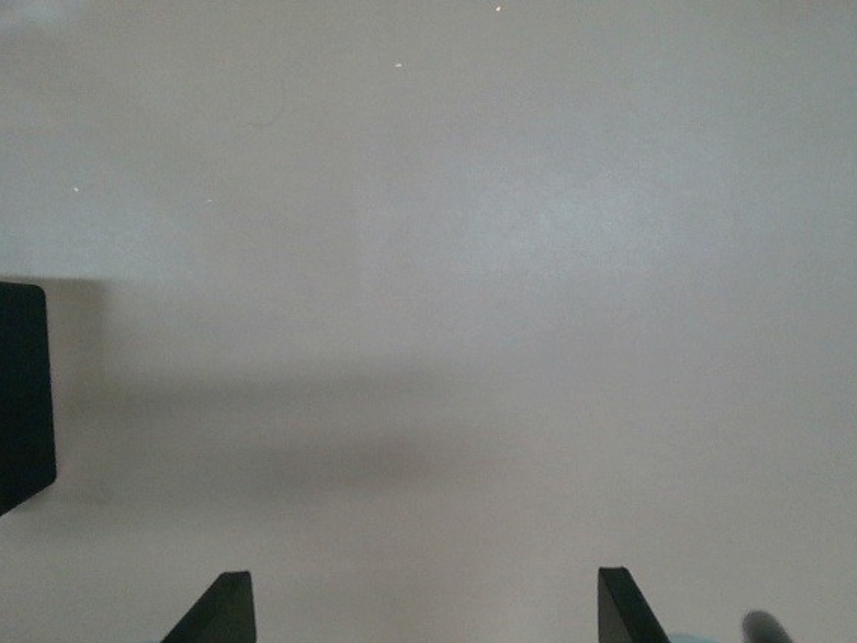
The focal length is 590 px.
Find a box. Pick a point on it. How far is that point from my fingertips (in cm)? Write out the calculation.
Where the fingertips would meet: pixel (426, 578), depth ≈ 16.4 cm
Box: pixel (8, 398), depth ≈ 56.7 cm
Forward = object depth - fingertip depth = 56.7 - 16.4 = 40.3 cm
Right of the fingertips ≈ -43.6 cm
Down from the fingertips ≈ -2.7 cm
Total distance = sqrt(forward^2 + right^2 + down^2) = sqrt(40.3^2 + (-43.6)^2 + (-2.7)^2) = 59.4 cm
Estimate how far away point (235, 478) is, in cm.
65.8
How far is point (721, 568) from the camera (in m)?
0.664
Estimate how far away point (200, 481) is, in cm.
65.9
